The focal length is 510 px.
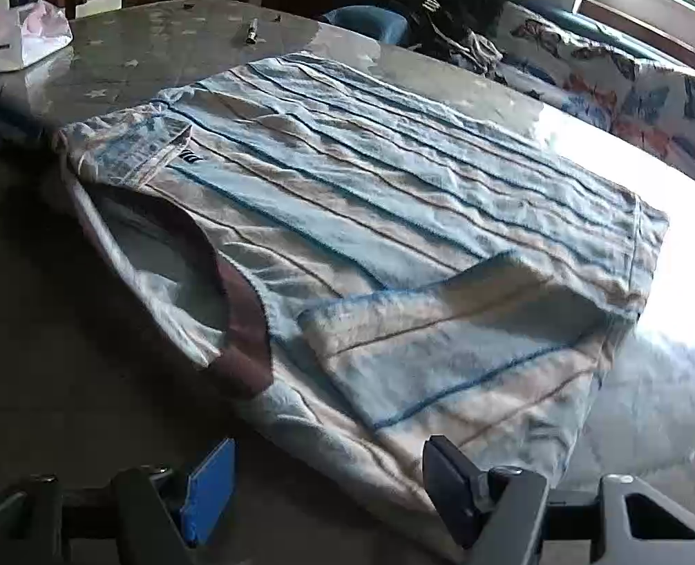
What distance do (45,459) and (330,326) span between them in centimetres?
13.1

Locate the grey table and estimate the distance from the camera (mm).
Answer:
(673,465), 204 mm

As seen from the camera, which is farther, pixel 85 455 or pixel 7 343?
pixel 7 343

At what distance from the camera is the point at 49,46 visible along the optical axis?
49.9 centimetres

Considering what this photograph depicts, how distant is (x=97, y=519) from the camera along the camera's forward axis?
7.6 cm

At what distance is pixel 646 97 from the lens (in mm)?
1563

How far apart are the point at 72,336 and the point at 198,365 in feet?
0.220

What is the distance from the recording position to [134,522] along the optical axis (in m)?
0.070

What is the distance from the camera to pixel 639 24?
5.939 ft

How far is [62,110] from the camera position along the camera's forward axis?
1.259ft

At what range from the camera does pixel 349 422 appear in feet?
0.640

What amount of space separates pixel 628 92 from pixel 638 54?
0.210 meters

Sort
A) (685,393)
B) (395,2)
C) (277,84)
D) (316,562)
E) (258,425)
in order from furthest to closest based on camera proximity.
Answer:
1. (395,2)
2. (277,84)
3. (685,393)
4. (258,425)
5. (316,562)

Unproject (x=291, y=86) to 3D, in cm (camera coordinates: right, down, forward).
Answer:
(-5.4, -19.7, 48.5)

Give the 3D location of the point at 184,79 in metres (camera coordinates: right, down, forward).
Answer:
(-0.161, -0.206, 0.468)

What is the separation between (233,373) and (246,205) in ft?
0.442

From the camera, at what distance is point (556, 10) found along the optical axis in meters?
1.767

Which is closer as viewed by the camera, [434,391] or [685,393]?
[434,391]

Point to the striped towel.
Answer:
(363, 229)
